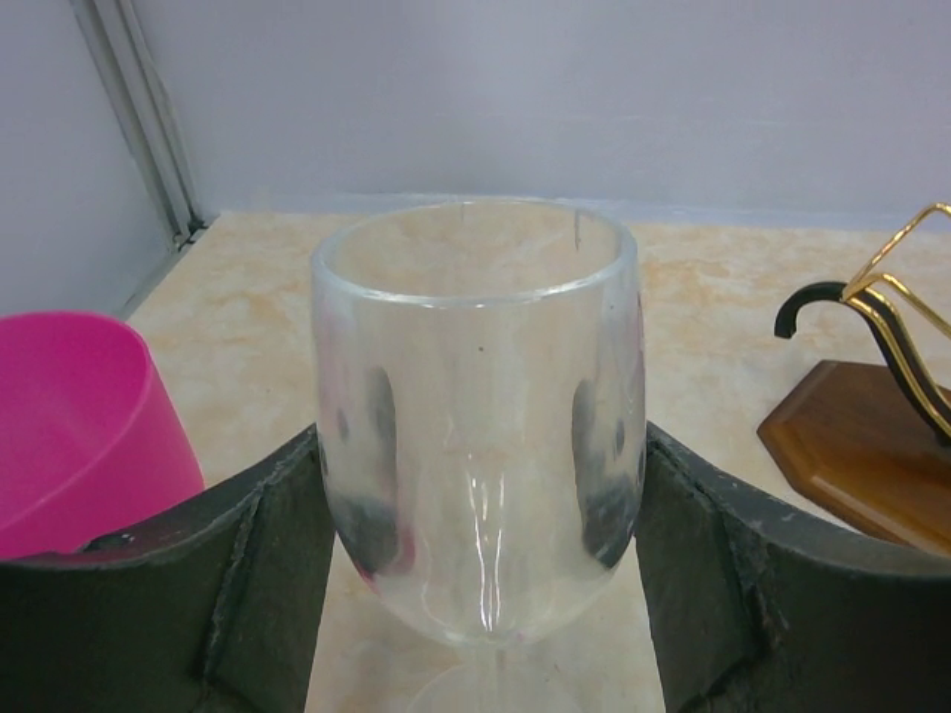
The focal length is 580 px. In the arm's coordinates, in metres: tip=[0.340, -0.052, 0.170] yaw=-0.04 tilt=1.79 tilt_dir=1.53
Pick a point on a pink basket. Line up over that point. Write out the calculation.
Pink basket: pixel (130, 459)
Spot straight below the gripper: (485, 690)
Gap right in the image ≈ -0.082 m
Gap up in the image ≈ -0.015 m (as if seen from straight overhead; perspective puts the point's pixel above the landing spot)
Image right, in the arm's axes = (cos(yaw), sin(yaw)) = (cos(-0.04), sin(-0.04)) = (0.999, -0.040)
Image up, in the arm's axes = (-sin(yaw), cos(yaw)) = (0.040, 0.999)
Move = gap right * image right + gap up * image up = -0.082 * (0.999, -0.040) + (-0.015) * (0.040, 0.999) = (-0.083, -0.012) m
Target = tip + move = (0.340, -0.052) + (-0.083, -0.012) = (0.257, -0.064) m
Length of the move = sqrt((-0.083)^2 + (-0.012)^2) = 0.084 m
Lined up already (within 0.02 m)? 0.084 >= 0.02, so no
